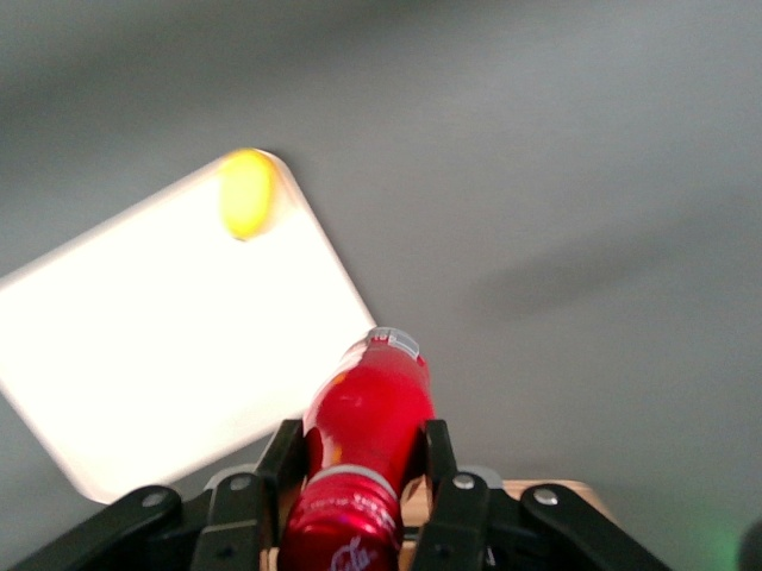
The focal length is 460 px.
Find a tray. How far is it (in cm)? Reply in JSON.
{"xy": [154, 333], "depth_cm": 47.7}
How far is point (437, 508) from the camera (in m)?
0.096
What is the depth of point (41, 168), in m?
0.445
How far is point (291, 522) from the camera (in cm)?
10.3
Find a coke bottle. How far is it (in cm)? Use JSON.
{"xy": [363, 424], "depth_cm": 13.4}
